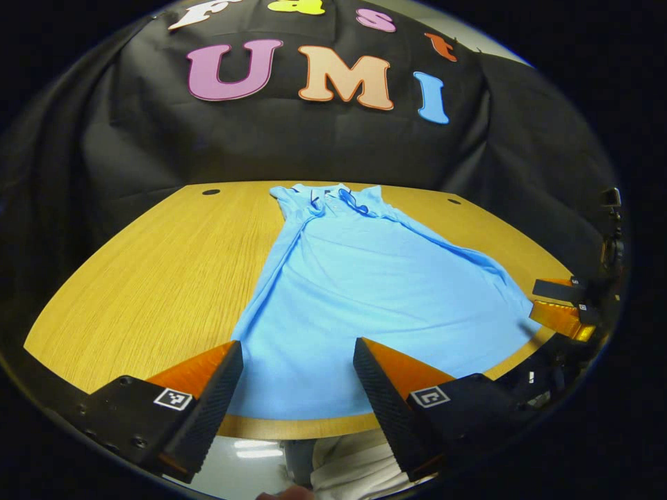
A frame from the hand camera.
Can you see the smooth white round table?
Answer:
no
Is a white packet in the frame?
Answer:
no
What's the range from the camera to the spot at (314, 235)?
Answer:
35.7 cm
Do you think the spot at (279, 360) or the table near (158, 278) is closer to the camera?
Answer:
the spot at (279, 360)
